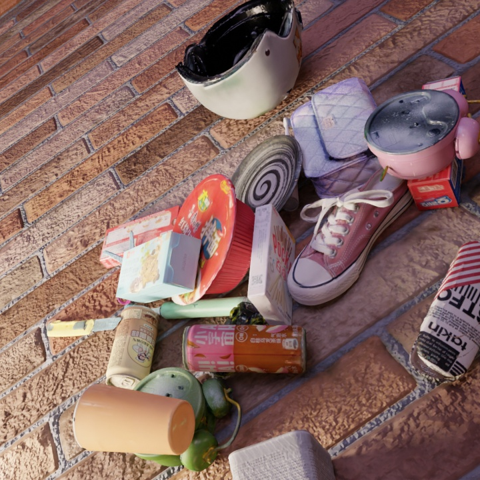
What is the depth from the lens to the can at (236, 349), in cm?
74.7
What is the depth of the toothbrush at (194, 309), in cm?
89.3
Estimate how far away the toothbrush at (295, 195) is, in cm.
99.9
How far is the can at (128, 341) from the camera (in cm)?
86.6
